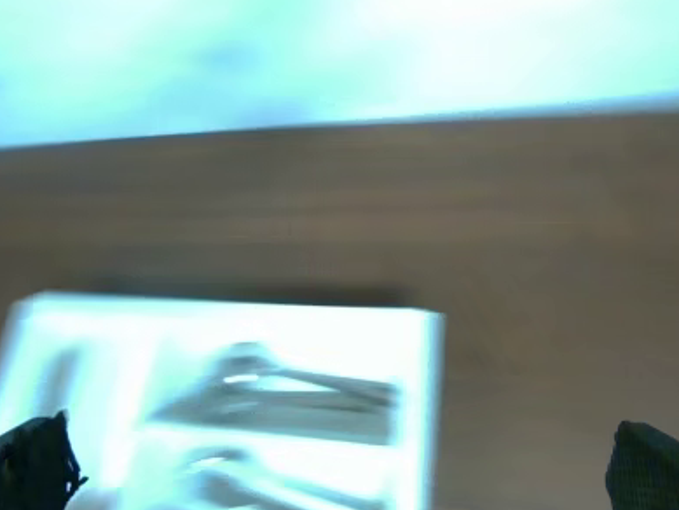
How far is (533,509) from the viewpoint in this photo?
0.453 metres

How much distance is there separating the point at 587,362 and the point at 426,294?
151 mm

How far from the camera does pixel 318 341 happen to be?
553 mm

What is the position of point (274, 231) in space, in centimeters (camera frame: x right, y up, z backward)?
(-7.0, 2.6, -61.7)

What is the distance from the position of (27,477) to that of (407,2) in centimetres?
48.3

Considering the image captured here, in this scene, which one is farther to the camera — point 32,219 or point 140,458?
point 32,219

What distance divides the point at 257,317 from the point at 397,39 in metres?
0.289

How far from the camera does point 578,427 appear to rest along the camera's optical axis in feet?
1.534

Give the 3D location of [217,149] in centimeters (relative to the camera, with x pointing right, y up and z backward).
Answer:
(-14.9, 12.9, -68.5)

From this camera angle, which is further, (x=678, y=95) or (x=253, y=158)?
(x=253, y=158)

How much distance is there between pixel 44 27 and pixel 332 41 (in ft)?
0.967

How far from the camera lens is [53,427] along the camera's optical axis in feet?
0.297

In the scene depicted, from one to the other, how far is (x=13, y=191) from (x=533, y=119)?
661mm

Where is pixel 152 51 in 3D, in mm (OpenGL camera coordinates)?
(-194, 211, -578)

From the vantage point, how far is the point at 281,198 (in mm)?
632

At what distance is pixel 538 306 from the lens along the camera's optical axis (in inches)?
20.24

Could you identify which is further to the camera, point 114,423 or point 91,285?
point 91,285

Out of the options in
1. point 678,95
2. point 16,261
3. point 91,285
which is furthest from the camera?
point 16,261

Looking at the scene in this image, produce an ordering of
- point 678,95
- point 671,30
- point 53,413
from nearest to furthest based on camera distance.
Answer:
point 671,30, point 678,95, point 53,413

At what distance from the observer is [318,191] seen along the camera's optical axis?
624 mm

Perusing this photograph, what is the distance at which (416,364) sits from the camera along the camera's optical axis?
1.554ft

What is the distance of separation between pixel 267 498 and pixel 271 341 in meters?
0.143

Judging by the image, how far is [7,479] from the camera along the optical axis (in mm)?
78
